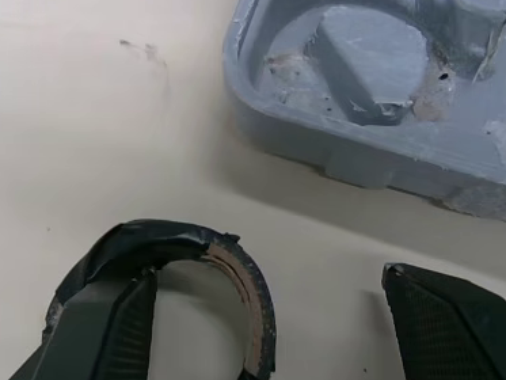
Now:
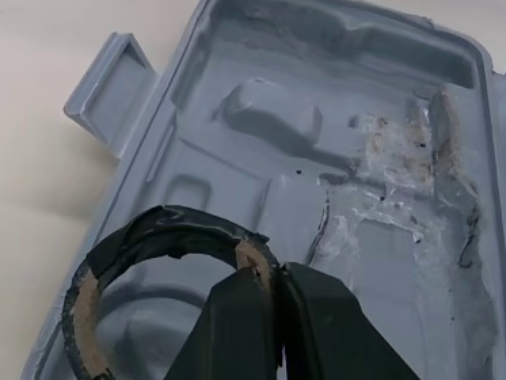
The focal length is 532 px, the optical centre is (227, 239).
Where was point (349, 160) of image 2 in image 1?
out of view
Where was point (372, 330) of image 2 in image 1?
on the gripper
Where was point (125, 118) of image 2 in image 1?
out of view
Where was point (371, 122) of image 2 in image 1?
out of view
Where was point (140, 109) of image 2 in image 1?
out of view
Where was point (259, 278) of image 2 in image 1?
on the gripper
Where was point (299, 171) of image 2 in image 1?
out of view
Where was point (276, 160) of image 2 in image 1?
out of view
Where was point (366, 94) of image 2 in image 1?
out of view
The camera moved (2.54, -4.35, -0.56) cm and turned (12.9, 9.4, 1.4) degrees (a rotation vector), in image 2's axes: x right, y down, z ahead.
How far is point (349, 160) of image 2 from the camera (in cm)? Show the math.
Match in image 1: out of view, so can't triangulate
Depth ≈ 18.5 cm
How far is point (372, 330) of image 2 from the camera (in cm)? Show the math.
Match in image 1: it moves with the camera, so can't triangulate
Depth ≈ 7.3 cm
